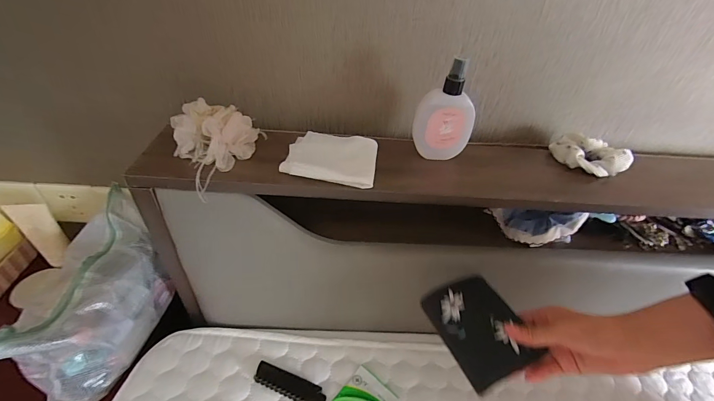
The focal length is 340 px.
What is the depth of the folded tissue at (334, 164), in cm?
42.1
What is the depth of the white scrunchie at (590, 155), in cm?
45.7
